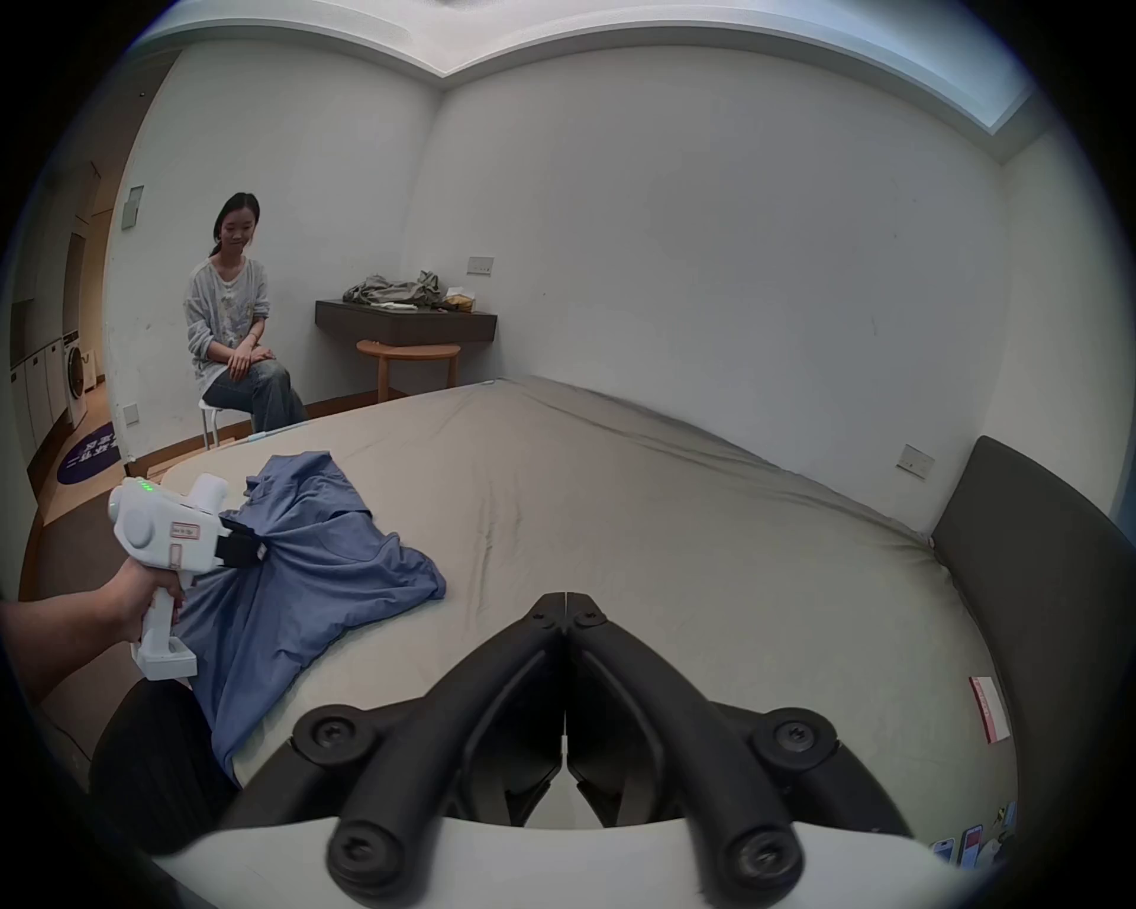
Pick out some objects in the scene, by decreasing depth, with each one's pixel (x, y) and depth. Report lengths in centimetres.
white wall socket: [477, 265]; 156.9 cm
dark wooden desk: [354, 322]; 130.0 cm
wooden stool: [385, 353]; 108.6 cm

